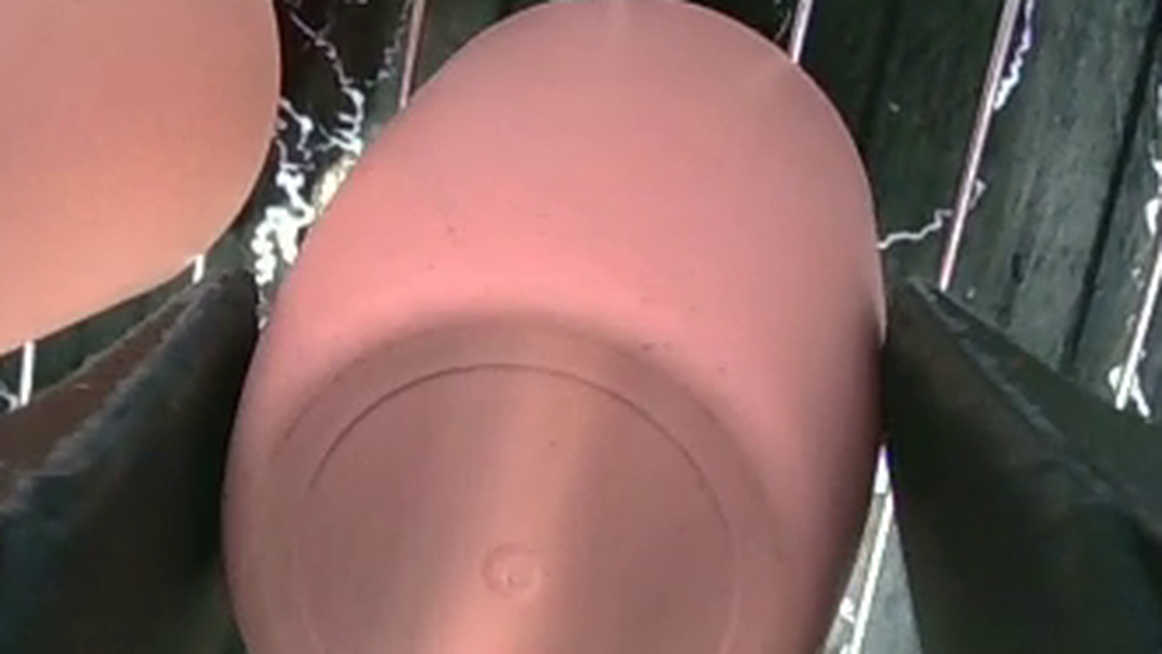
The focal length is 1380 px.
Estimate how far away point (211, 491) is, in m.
0.115
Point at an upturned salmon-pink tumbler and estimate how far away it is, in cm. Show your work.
Location: (544, 501)
Edges: (272, 313), (866, 511)
Size in the image = sqrt((866 - 272)^2 + (511 - 313)^2) = 626 px
Actual size ≈ 5.4 cm
Distance = focal length * actual size / size in the image = 1380 * 5.4 / 626 = 11.9 cm
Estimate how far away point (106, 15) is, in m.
0.177
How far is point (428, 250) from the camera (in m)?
0.112
